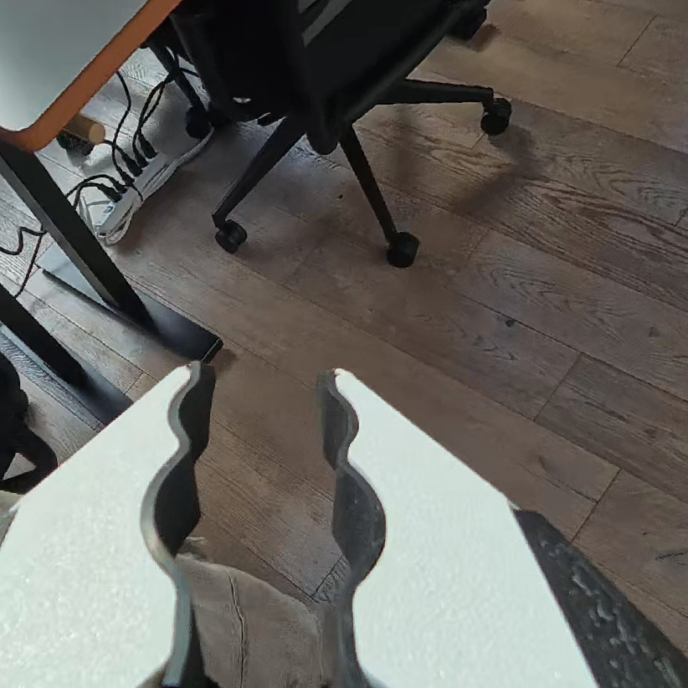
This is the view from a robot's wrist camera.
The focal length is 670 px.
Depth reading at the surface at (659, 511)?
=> 114.9cm
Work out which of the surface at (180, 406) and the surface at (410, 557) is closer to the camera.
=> the surface at (410, 557)
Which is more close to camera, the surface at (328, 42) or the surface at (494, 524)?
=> the surface at (494, 524)
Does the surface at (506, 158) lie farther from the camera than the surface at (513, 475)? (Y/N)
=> Y
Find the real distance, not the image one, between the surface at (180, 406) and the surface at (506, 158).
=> 157.1cm
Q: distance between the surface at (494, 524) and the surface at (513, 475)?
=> 117.6cm
